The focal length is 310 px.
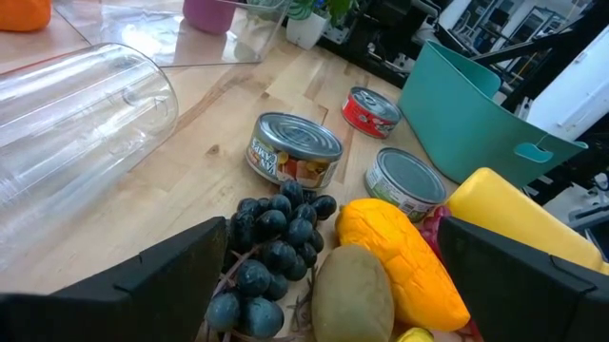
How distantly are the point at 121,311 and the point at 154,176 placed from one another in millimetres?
193

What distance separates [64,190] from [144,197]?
0.146 ft

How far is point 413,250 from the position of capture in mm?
213

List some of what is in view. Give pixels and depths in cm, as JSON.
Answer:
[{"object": "brownish fruit", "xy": [352, 291], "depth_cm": 17.6}, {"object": "orange-yellow fruit", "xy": [404, 257], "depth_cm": 21.0}]

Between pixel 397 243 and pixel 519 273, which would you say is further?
pixel 397 243

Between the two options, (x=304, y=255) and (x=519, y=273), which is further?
(x=304, y=255)

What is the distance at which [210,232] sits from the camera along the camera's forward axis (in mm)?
91

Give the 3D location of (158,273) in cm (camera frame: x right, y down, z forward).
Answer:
(-3.2, 2.1, 6.6)

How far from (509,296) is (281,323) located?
0.112 meters

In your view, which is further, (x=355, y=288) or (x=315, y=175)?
(x=315, y=175)

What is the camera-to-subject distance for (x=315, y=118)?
407 mm

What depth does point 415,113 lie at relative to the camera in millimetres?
525

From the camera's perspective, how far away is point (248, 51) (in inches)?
18.62

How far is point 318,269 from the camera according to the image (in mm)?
227

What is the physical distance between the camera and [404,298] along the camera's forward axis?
0.675 ft

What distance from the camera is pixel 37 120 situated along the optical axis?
0.515 ft

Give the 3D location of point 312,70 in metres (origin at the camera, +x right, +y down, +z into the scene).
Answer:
(0.009, -0.181, 0.536)

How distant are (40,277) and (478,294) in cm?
19.5
